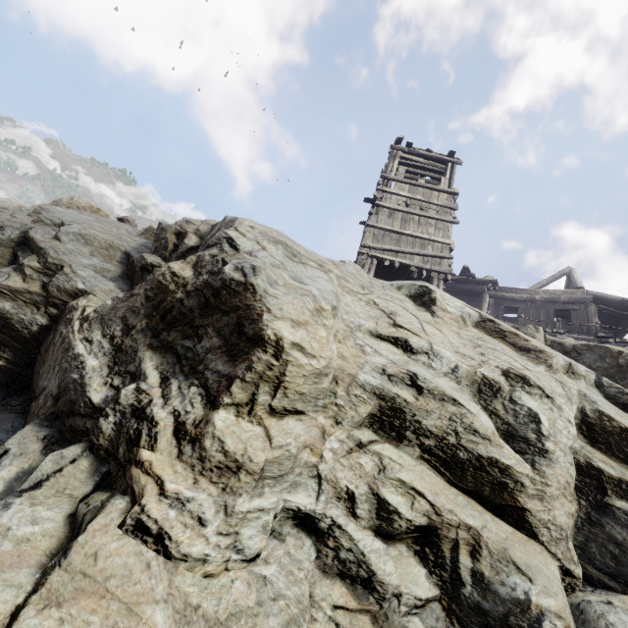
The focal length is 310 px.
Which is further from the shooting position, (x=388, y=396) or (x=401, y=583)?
(x=388, y=396)

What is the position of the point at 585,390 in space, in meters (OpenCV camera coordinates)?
(3.81, 1.07, 4.41)

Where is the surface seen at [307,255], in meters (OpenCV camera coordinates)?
(-0.08, -0.77, 4.15)

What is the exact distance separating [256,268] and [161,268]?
1.33 m

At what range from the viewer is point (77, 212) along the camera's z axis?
726 centimetres

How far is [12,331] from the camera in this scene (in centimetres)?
502

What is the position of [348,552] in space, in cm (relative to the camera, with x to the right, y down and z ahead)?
(28, 193, 253)

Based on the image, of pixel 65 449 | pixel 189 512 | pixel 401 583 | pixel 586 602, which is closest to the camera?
pixel 189 512

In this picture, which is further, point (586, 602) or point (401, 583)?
point (586, 602)

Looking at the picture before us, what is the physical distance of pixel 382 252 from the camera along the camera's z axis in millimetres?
13008

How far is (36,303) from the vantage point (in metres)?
5.03

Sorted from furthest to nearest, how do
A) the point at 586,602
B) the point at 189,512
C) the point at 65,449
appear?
the point at 586,602 > the point at 65,449 > the point at 189,512

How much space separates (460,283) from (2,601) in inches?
804

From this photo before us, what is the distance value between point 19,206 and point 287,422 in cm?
901

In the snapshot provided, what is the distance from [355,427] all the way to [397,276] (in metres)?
12.0

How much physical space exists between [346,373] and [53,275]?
517 centimetres

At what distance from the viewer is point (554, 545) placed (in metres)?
3.10

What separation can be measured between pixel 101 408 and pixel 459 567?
3.56 meters

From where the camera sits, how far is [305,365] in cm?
265

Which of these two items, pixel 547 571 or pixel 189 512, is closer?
pixel 189 512

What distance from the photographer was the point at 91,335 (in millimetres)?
3652

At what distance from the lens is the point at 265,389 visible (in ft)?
8.30

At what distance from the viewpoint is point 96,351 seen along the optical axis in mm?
3477
